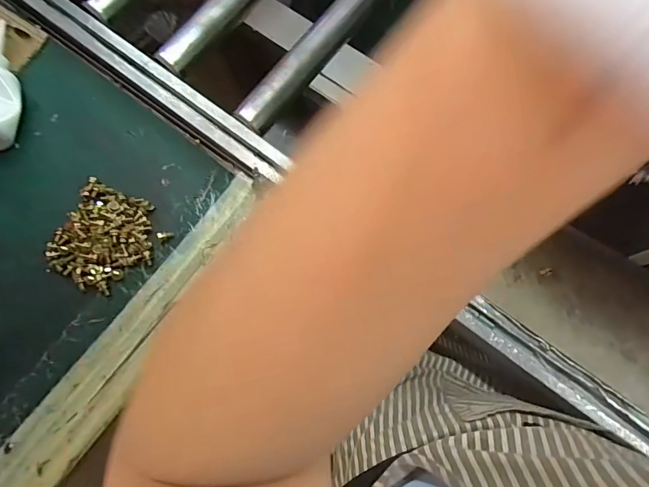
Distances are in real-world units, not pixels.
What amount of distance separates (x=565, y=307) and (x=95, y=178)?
567 mm

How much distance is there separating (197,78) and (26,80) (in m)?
0.215

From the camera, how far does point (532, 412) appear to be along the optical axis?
1.096 ft

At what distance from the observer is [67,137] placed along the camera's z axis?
0.551m

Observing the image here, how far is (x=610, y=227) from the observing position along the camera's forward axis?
39.5 cm

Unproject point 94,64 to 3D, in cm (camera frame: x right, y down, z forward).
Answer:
(-29.9, -23.6, 56.4)

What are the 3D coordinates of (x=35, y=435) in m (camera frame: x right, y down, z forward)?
(-0.299, 0.202, 0.448)

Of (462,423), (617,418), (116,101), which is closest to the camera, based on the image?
(462,423)

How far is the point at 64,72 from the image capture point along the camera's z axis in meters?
0.576

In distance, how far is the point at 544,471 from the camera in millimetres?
243

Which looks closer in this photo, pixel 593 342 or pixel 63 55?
pixel 593 342

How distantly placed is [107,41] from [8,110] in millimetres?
158

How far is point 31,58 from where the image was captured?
0.597m

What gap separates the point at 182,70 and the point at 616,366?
0.676 meters

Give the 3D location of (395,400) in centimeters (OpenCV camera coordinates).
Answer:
(7.8, 16.8, 41.6)

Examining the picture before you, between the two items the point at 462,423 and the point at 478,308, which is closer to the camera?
the point at 462,423

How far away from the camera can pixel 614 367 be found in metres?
0.395

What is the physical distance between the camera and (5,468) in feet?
1.467

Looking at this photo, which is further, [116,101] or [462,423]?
[116,101]

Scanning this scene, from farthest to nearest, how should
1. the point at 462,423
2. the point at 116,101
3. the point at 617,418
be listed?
the point at 116,101
the point at 617,418
the point at 462,423

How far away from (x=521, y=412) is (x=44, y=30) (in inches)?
29.46

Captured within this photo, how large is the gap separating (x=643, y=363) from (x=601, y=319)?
59 mm

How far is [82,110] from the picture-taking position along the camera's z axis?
1.857 ft
